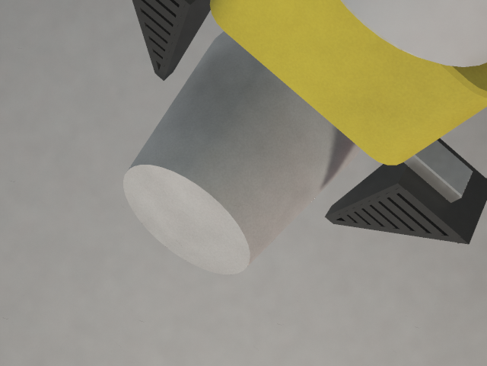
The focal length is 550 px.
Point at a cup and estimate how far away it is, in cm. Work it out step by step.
Position in the image: (232, 162)
Endpoints: (165, 113), (291, 221)
Size in pixels = sqrt((291 - 165)^2 + (221 - 113)^2) = 166 px
Physical size: about 6.9 cm
Distance from the camera = focal length * physical size / size in pixels = 550 * 6.9 / 166 = 22.9 cm
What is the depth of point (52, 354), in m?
1.033
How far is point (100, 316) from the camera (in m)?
1.037
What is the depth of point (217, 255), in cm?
23.2
